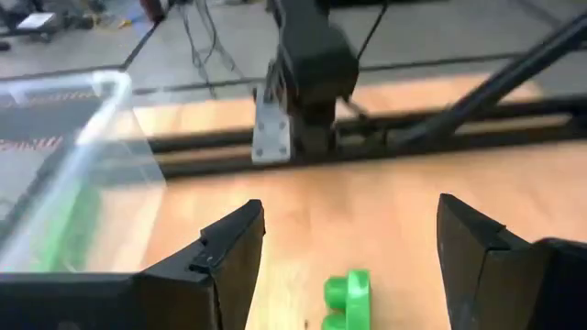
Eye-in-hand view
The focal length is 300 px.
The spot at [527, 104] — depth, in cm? Around 41.0 cm.
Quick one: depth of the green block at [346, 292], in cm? Around 24.6 cm.
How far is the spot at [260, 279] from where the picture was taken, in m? Around 0.292 m.
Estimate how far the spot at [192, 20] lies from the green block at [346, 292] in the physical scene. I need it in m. Around 3.485 m.
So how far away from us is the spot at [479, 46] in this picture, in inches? Around 87.6 in.
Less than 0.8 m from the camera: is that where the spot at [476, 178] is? Yes.
